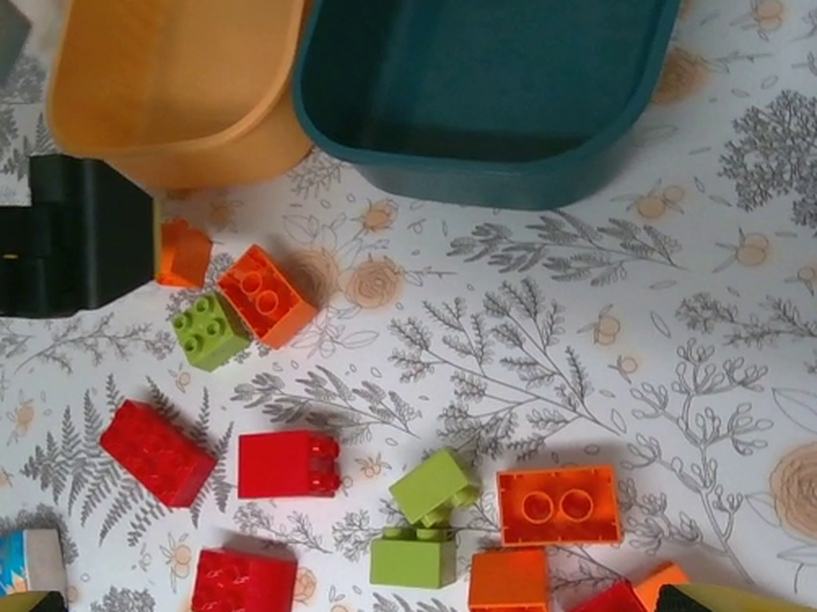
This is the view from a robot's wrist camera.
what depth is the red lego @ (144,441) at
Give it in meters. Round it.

0.35

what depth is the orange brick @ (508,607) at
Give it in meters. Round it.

0.26

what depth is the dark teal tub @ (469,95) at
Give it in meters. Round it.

0.34

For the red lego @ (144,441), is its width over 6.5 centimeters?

Nope.

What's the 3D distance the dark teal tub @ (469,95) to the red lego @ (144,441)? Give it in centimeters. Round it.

26

